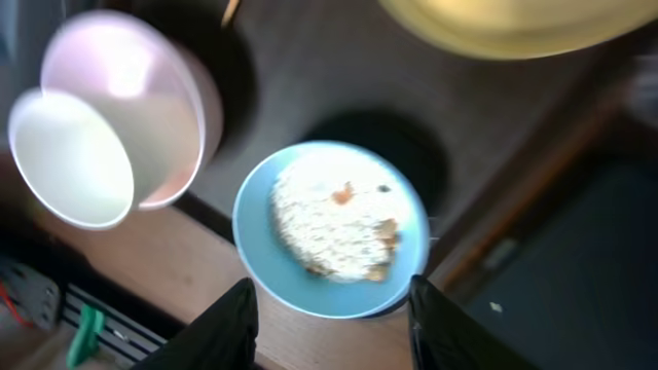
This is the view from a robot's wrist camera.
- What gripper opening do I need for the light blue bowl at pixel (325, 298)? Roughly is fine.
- 12 cm.
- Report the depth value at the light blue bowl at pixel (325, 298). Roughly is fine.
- 24 cm.
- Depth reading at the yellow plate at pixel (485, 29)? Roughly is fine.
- 19 cm.
